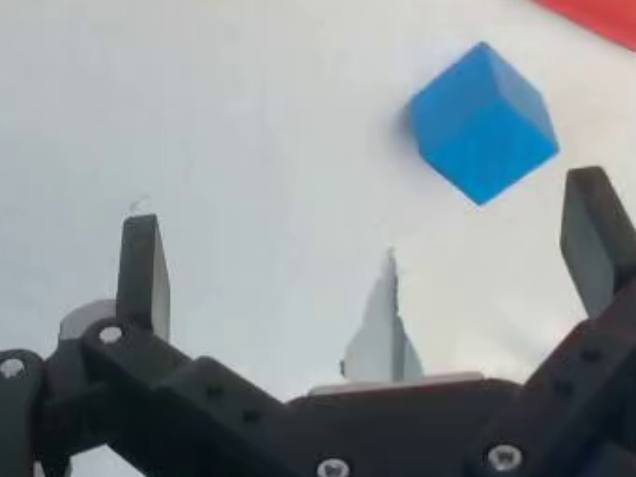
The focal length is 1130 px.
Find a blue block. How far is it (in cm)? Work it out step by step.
Position in the image: (479, 118)
Edge pixels: (440, 74), (522, 176)
Size in the image = sqrt((522 - 440)^2 + (176 - 74)^2) = 131 px
Real size ≈ 6.8 cm
Distance from the camera = focal length * real size / size in the image = 1130 * 6.8 / 131 = 58.7 cm
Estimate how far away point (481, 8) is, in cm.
56.2
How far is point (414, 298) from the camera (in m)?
0.709
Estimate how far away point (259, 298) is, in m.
0.712
